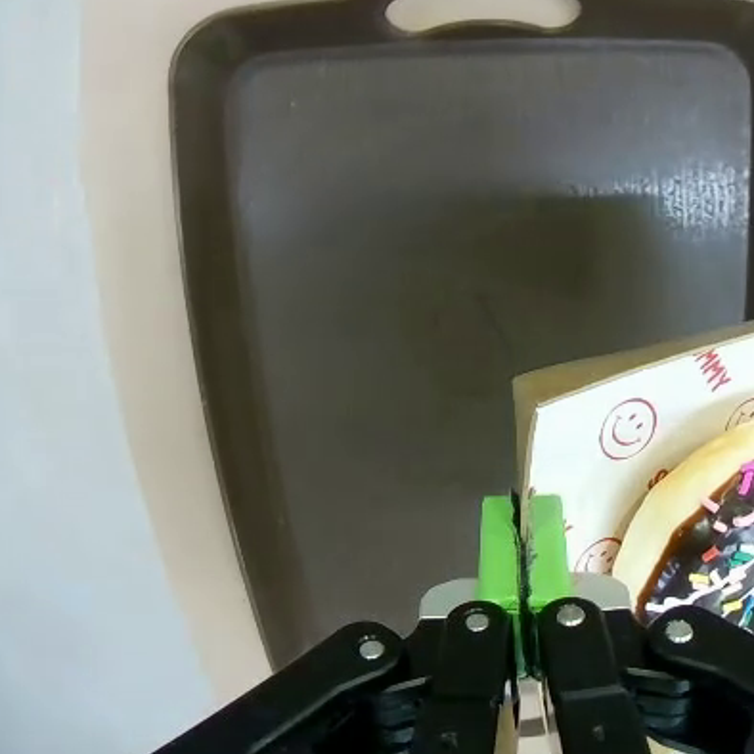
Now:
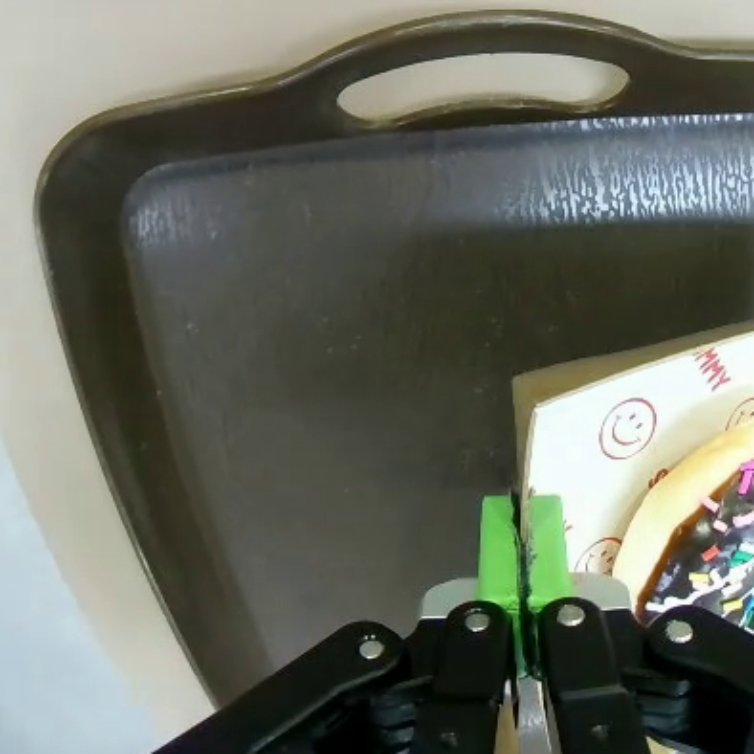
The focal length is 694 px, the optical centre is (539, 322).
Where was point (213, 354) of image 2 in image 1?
[278, 191]
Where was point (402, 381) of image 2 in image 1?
[413, 220]
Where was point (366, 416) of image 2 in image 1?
[383, 245]
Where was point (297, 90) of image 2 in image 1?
[358, 3]
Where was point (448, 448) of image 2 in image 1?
[442, 277]
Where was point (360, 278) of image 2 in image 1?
[390, 140]
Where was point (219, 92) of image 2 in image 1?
[308, 0]
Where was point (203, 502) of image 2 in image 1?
[251, 313]
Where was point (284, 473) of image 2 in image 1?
[316, 290]
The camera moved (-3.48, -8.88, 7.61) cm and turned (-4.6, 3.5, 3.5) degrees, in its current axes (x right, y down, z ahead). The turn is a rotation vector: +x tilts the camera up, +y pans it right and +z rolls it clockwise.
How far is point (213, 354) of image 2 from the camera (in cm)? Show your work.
In image 1: (278, 191)
Lens distortion: too large to triangulate
Depth by eye ≈ 22.0 cm
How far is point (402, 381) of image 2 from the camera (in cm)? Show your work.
In image 1: (413, 220)
Lens distortion: small
Corrected for the turn = (413, 220) rotated by (4.6, -3.5, -3.5) degrees = (358, 170)
Parallax in y = 170 - 381 = -211 px
Pixels from centre = 170 - 322 = -152 px
Depth = (focal length · move down - pixels from centre · move ahead) / parallax = (694 · (-8.88) - (-152) · 7.61) / (-211) = (-6162.72 - (-1156.72)) / (-211) = -5006 / (-211) = 23.7 cm
